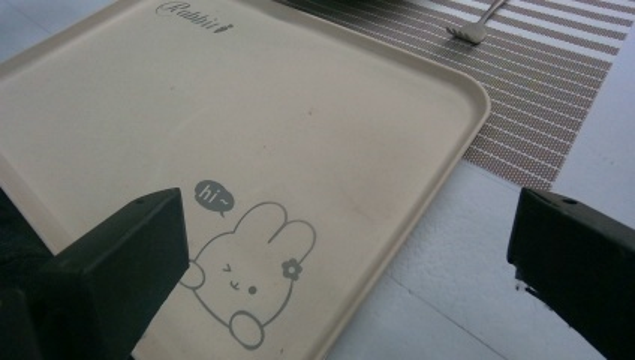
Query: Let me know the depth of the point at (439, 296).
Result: 7 inches
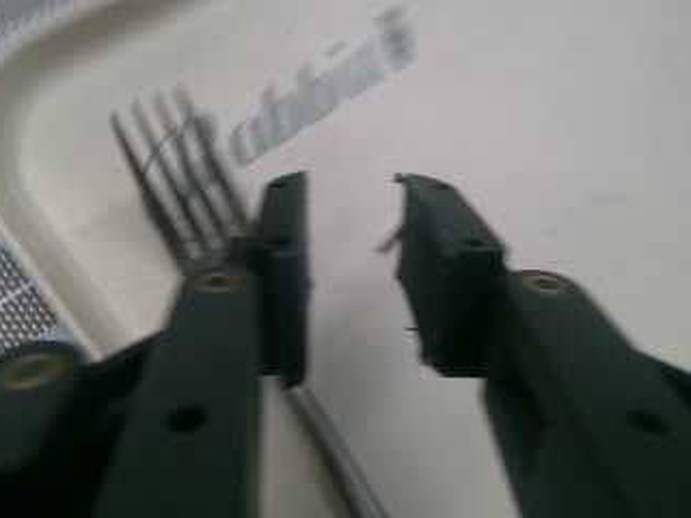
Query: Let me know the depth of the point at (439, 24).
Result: 6 inches
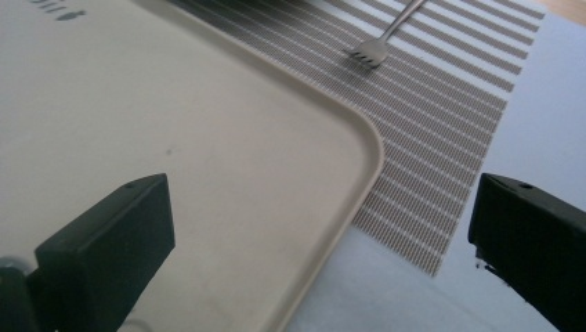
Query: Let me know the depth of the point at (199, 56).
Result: 8 inches
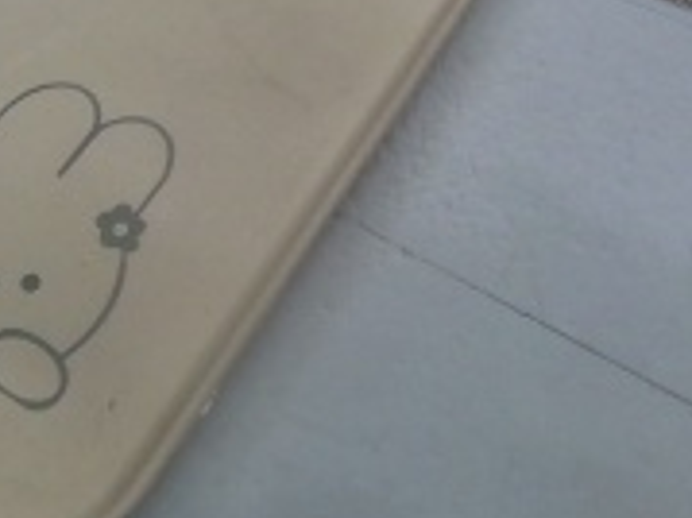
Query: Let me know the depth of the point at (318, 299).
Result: 7 inches
